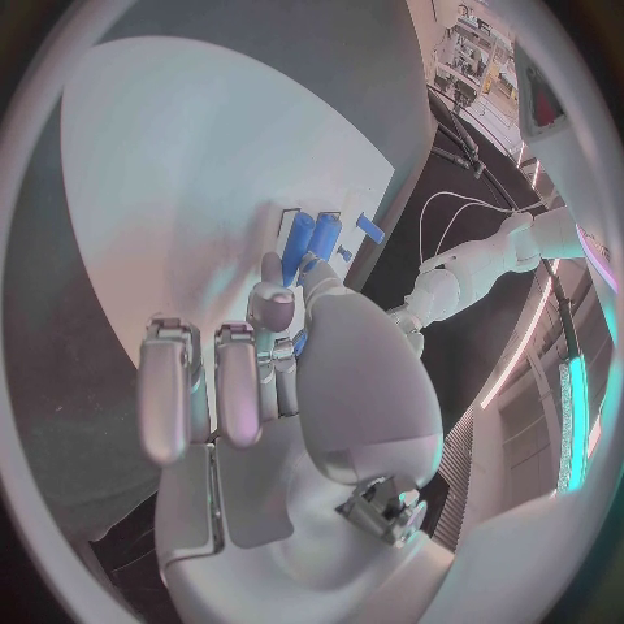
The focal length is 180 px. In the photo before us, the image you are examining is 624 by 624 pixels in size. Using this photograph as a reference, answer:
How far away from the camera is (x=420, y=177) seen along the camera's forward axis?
1.722 ft

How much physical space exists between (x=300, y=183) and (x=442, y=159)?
0.74 m

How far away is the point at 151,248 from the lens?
0.07 metres

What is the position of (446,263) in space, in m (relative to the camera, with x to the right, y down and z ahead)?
(0.316, -0.087, 0.317)

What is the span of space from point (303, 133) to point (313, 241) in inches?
2.81

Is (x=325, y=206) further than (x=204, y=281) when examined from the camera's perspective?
Yes

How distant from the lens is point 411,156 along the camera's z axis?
303mm

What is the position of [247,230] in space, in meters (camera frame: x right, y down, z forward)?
(-0.040, -0.044, 0.111)

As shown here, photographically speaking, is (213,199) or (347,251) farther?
(347,251)

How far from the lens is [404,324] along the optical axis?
0.36 m

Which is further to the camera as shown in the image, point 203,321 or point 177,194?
point 203,321

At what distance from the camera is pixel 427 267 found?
0.35 meters

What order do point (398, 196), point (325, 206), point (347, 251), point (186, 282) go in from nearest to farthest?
point (186, 282) → point (325, 206) → point (347, 251) → point (398, 196)

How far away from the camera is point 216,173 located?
0.238 feet

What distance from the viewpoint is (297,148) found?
0.10 metres

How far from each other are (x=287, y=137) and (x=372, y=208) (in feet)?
0.77

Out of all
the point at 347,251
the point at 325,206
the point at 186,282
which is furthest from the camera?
the point at 347,251

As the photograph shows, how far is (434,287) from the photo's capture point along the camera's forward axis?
0.31 m

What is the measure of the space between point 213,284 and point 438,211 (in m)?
0.77

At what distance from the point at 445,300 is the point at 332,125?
35.2 centimetres

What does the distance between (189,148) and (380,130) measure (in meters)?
0.21

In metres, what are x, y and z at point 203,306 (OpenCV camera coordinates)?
(-0.075, -0.003, 0.115)

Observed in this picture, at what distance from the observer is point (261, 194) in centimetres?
10.3
